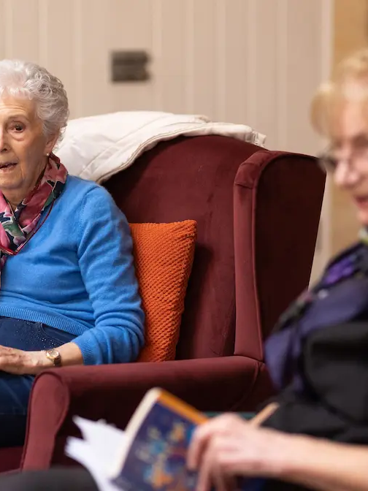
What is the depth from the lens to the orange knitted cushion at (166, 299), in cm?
327.2
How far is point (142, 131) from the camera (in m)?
3.498
